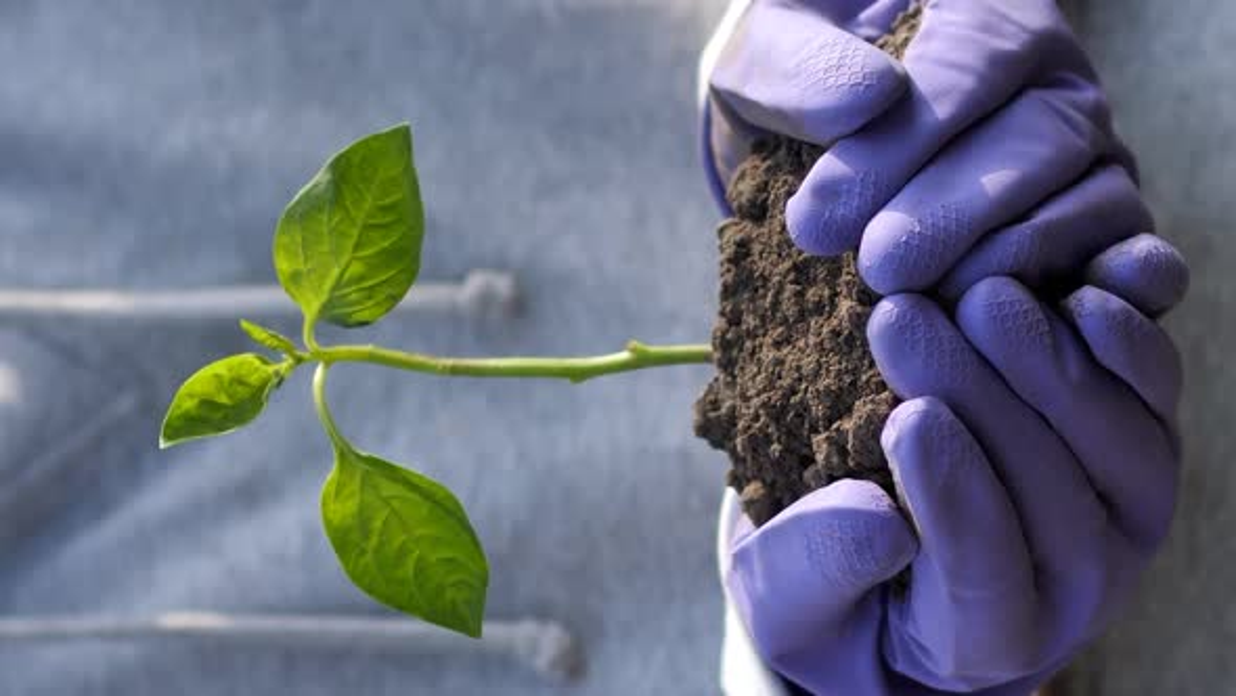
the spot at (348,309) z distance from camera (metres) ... 0.480
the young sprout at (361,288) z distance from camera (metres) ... 0.476
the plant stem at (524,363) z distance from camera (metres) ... 0.502
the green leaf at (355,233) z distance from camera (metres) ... 0.466
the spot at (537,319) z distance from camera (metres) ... 0.656
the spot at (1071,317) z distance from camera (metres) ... 0.444
